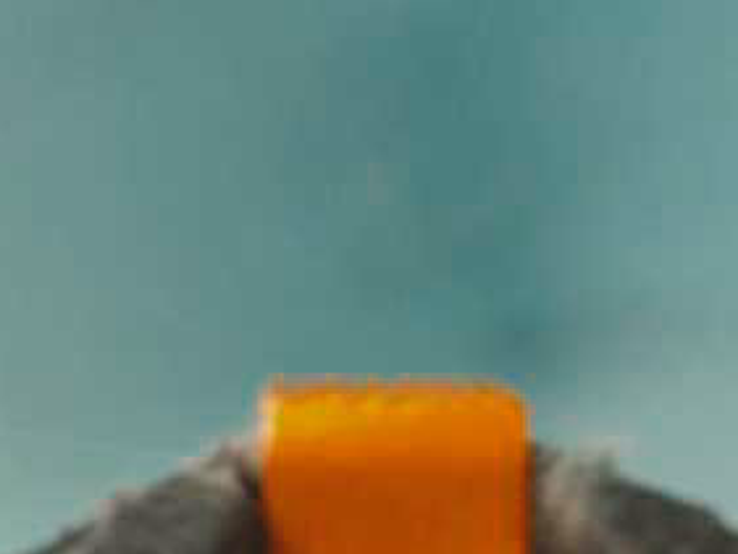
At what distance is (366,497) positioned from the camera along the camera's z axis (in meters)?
0.137

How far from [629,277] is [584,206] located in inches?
0.41

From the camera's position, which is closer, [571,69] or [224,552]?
[224,552]

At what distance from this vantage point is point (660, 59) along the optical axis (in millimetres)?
212

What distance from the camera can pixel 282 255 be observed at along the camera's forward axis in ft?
0.689

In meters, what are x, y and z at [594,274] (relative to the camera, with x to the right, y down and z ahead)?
(0.028, 0.000, 0.212)

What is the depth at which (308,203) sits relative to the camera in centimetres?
21.0

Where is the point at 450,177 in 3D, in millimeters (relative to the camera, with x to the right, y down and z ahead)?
(10, -12, 211)

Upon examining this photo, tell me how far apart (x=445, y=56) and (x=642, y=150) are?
0.027m

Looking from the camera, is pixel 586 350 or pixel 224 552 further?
pixel 586 350

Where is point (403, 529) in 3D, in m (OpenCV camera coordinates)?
(0.003, 0.020, 0.137)

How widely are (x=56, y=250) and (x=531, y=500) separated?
0.087 metres

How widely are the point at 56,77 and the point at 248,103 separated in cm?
2.3

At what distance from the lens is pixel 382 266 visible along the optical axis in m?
0.211

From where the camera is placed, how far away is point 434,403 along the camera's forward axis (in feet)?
0.453

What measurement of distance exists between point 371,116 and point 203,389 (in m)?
0.039

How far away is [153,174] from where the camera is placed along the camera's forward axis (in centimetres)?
20.8

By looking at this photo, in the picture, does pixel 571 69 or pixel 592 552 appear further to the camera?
pixel 571 69

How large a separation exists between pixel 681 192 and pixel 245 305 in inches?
2.18

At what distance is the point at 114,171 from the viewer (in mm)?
208

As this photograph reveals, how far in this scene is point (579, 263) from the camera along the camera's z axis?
21.2cm
